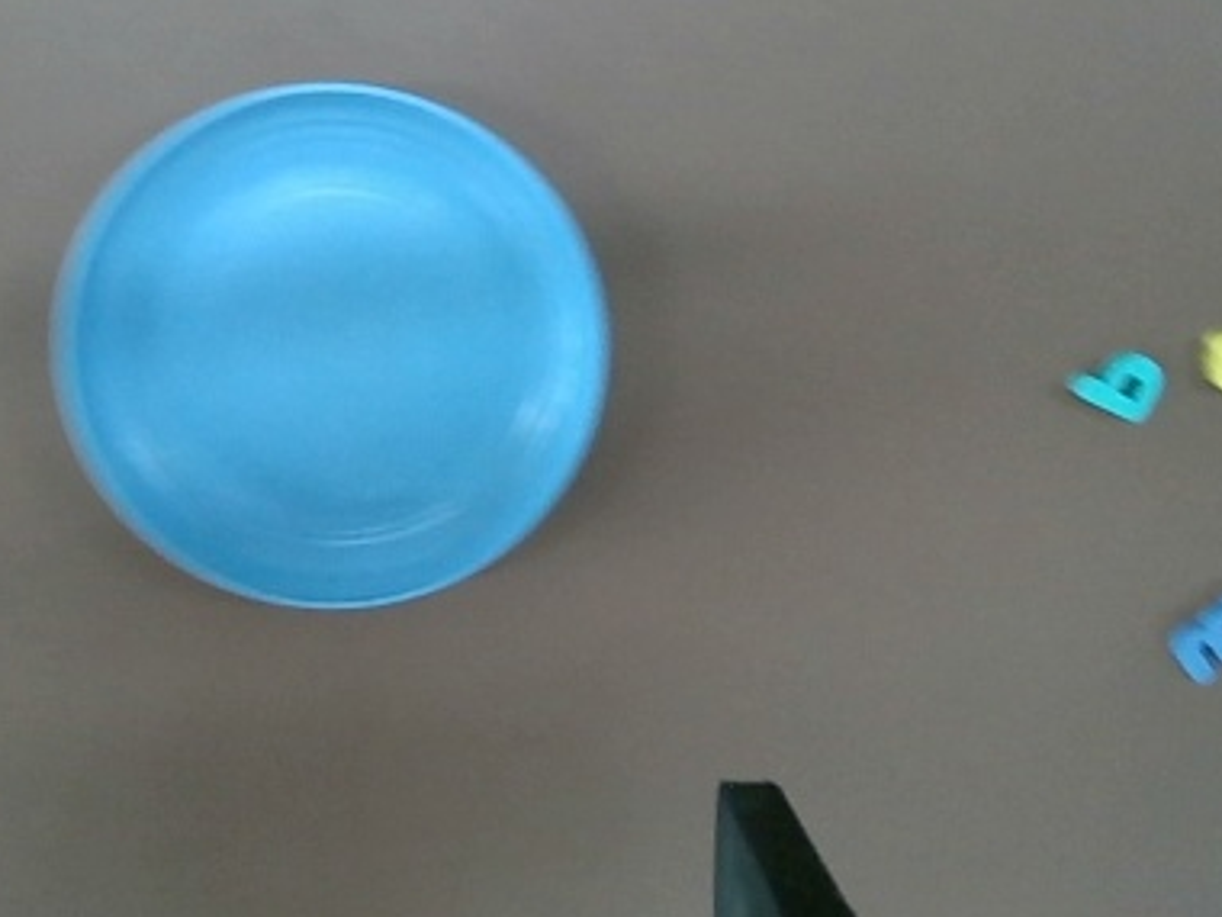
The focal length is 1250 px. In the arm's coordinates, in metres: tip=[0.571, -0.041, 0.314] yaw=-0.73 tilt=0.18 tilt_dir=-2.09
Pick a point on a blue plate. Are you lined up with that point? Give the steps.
Blue plate: pixel (332, 310)
Spot straight below the gripper: (370, 289)
Gap right in the picture ≈ -0.014 m
Gap up in the picture ≈ -0.007 m
Picture right, in the arm's axes = (cos(yaw), sin(yaw)) = (cos(-0.73), sin(-0.73)) = (0.745, -0.667)
Picture up, in the arm's axes = (-sin(yaw), cos(yaw)) = (0.667, 0.745)
Move = gap right * picture right + gap up * picture up = -0.014 * (0.745, -0.667) + (-0.007) * (0.667, 0.745) = (-0.015, 0.004) m
Target = tip + move = (0.571, -0.041) + (-0.015, 0.004) = (0.556, -0.037) m
Length of the move = sqrt((-0.015)^2 + 0.004^2) = 0.016 m
Lined up (within 0.02 m)? 0.016 < 0.02, so yes
